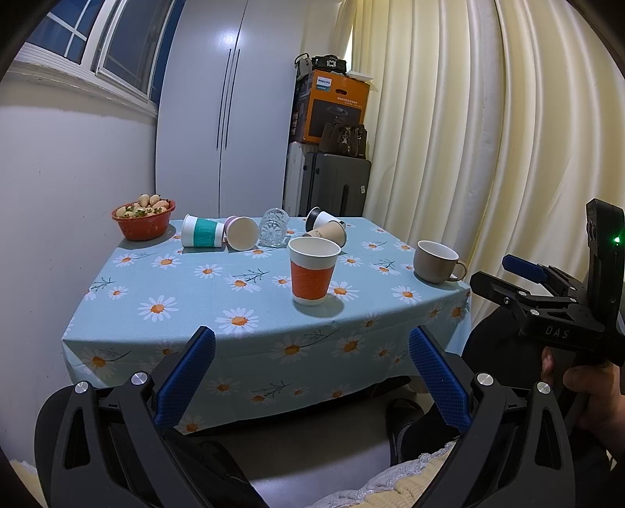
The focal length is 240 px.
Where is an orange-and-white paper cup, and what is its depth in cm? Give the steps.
Position in the image: (311, 284)
Endpoints: (313, 236), (319, 304)
Size in the image = sqrt((319 - 313)^2 + (304 - 236)^2) = 68 px
Real size ≈ 10.7 cm
Depth = focal length * real size / size in the image = 240 * 10.7 / 68 = 37.8 cm
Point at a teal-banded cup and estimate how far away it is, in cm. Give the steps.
Position in the image: (198, 231)
Endpoints: (200, 247), (205, 218)
Size in the image = sqrt((205 - 200)^2 + (247 - 218)^2) = 29 px
Real size ≈ 6.2 cm
Depth = focal length * real size / size in the image = 240 * 6.2 / 29 = 51.3 cm
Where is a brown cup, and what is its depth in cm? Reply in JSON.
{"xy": [333, 231], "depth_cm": 54.2}
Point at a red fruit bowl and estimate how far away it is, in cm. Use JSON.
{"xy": [135, 228], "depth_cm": 45.8}
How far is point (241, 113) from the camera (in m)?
1.452
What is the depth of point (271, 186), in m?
1.802
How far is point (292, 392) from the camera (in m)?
0.394
